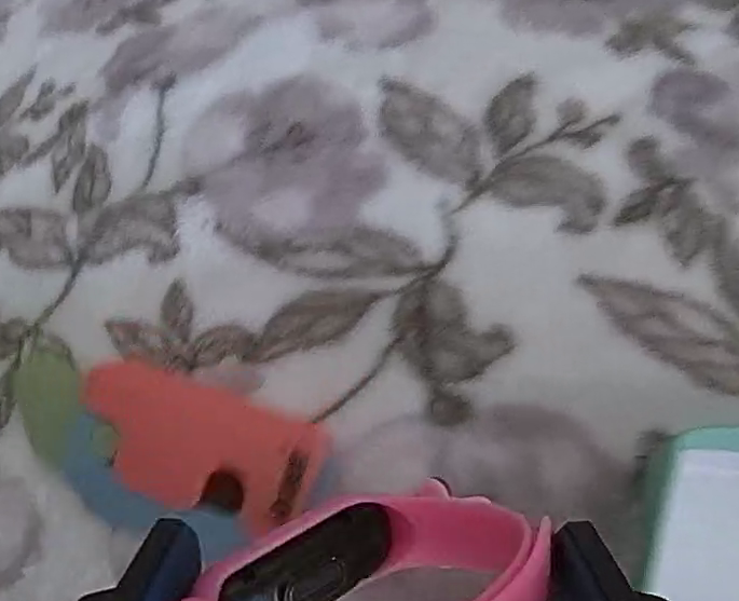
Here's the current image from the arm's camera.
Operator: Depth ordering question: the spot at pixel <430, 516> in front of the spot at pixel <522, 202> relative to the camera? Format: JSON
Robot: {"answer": true}
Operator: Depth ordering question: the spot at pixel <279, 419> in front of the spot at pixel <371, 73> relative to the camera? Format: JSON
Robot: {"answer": true}
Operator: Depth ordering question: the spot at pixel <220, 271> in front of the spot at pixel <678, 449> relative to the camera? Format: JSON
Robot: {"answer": false}
